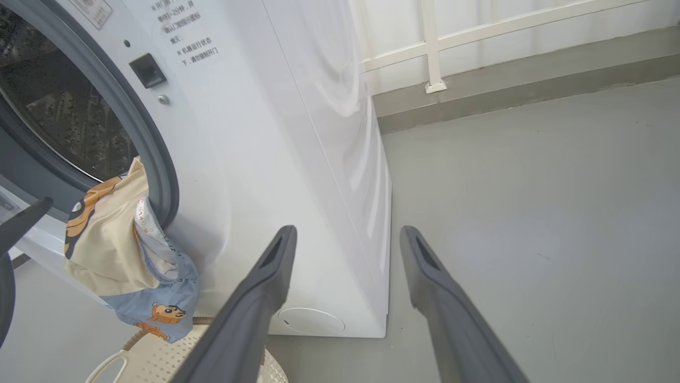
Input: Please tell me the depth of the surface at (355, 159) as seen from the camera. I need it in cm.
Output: It's 35.6 centimeters away.
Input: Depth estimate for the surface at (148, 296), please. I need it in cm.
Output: About 31.7 centimeters from the camera.
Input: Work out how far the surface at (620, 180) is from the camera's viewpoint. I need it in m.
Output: About 0.479 meters from the camera.
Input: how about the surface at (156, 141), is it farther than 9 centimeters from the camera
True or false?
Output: true
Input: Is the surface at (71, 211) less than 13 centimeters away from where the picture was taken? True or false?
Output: false
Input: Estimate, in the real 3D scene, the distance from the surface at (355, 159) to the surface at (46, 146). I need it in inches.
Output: Somewhere around 17.0 inches.
